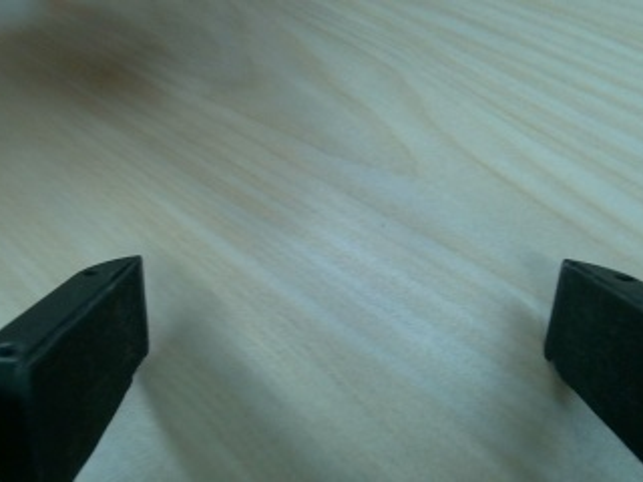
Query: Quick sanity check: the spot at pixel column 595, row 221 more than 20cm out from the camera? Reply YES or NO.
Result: NO
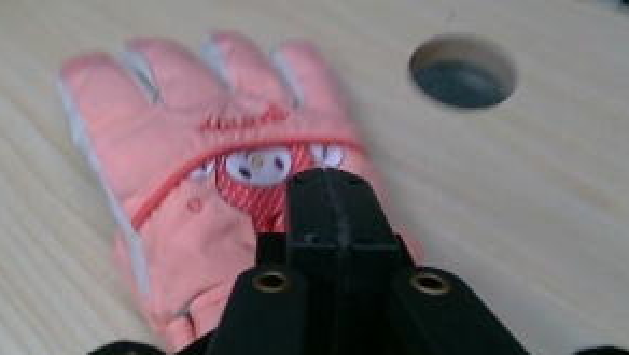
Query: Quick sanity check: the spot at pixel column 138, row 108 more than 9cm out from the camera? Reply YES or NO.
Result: YES
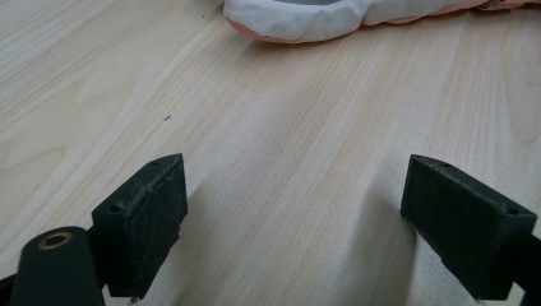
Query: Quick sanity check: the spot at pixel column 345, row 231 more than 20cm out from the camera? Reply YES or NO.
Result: NO
